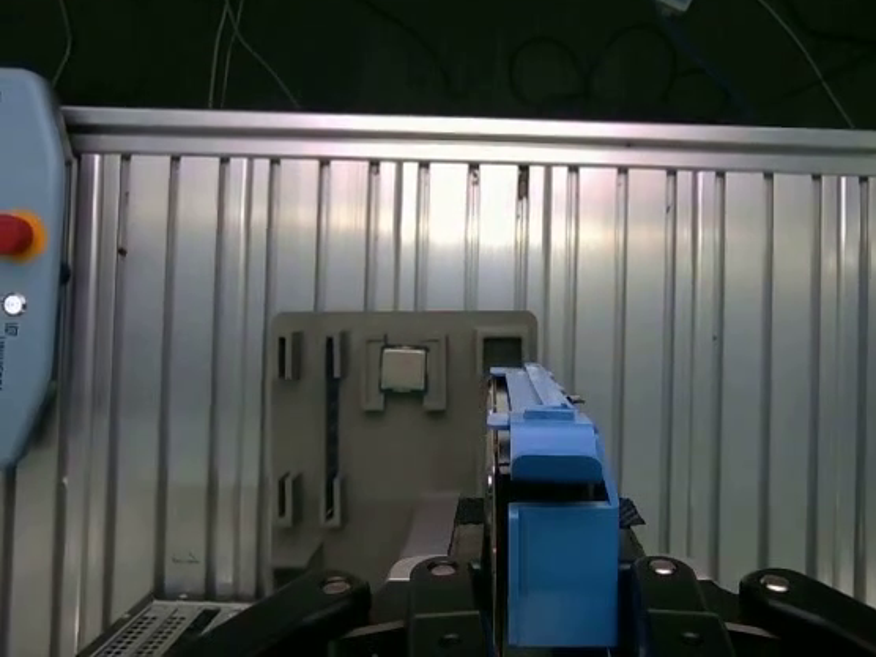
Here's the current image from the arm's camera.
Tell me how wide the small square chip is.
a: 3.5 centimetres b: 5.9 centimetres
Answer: a: 3.5 centimetres
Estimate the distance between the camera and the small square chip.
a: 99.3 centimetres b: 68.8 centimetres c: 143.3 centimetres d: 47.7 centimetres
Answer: d: 47.7 centimetres
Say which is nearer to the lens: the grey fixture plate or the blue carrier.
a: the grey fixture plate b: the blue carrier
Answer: b: the blue carrier
